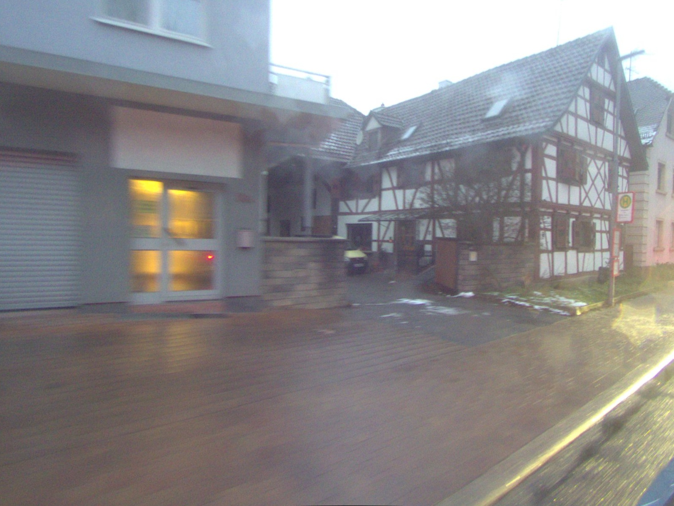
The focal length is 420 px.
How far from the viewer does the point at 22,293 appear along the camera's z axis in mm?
6387

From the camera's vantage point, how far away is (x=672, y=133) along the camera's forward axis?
19.8 m

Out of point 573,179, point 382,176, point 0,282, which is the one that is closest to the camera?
point 0,282

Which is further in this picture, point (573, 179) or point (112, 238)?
point (573, 179)

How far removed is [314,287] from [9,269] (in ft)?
15.8

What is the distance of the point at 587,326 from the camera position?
7.68 meters

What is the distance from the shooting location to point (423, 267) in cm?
1671

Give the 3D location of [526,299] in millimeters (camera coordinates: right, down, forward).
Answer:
(4549, 1065, 9885)

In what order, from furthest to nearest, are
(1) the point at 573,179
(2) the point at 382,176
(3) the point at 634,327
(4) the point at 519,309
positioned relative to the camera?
(2) the point at 382,176
(1) the point at 573,179
(4) the point at 519,309
(3) the point at 634,327

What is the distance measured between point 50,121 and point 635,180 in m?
21.4

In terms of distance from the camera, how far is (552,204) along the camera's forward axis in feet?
43.0

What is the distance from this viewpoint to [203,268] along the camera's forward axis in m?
7.36

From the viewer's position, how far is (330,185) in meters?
20.9

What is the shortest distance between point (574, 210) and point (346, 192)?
10379 mm

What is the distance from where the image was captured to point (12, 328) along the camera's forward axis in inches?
218

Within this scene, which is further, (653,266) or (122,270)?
(653,266)

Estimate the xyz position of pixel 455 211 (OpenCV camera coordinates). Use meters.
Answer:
(3.57, -1.21, 12.47)

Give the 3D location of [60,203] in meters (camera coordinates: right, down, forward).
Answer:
(-4.21, -0.72, 6.55)

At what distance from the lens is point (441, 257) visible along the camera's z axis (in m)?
12.9

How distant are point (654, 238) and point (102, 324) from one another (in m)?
22.1

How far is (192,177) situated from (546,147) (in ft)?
35.6

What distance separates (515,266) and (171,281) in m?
9.58
